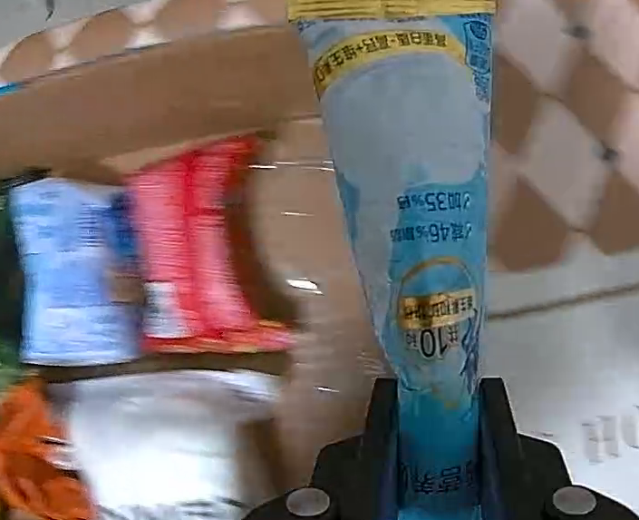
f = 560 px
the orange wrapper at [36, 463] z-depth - 26.6 cm.
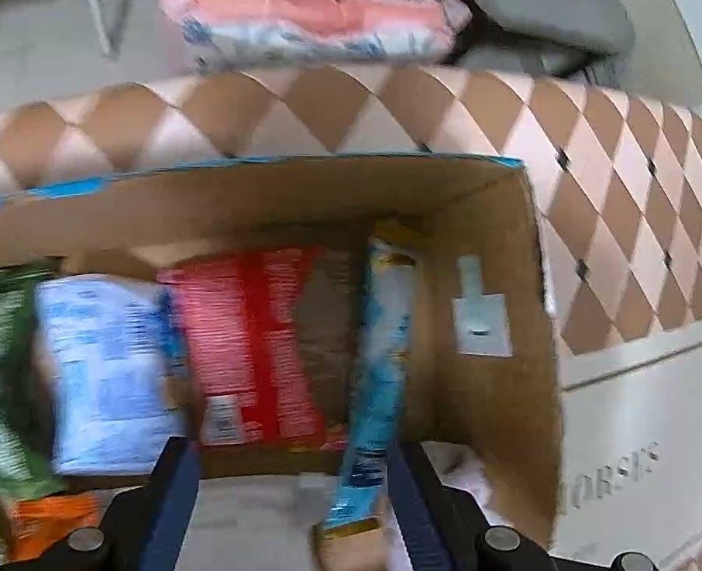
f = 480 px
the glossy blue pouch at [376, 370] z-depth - 25.3 cm.
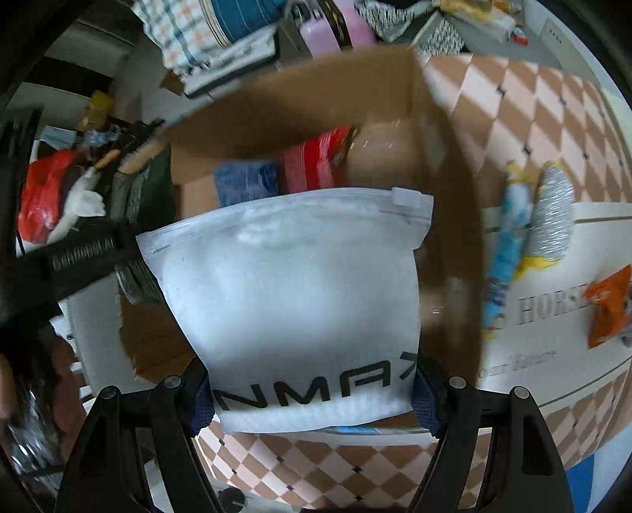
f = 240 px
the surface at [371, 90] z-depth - 16.9 cm.
